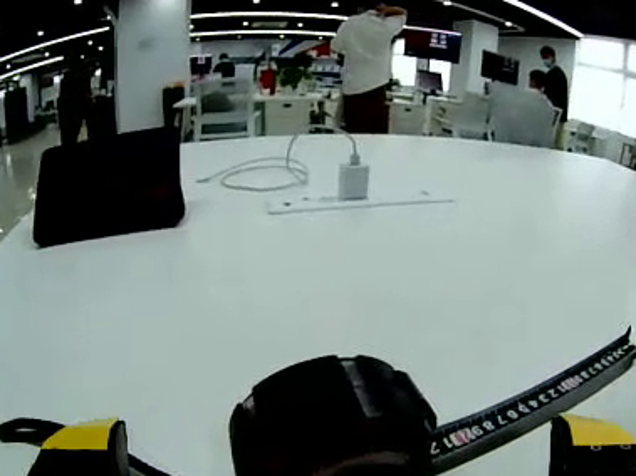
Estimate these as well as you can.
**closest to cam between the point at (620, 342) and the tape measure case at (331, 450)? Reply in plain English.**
I'd say the tape measure case at (331, 450).

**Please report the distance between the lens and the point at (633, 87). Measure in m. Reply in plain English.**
It's roughly 3.51 m from the lens.

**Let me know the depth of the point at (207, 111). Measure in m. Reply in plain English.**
That's 2.91 m.

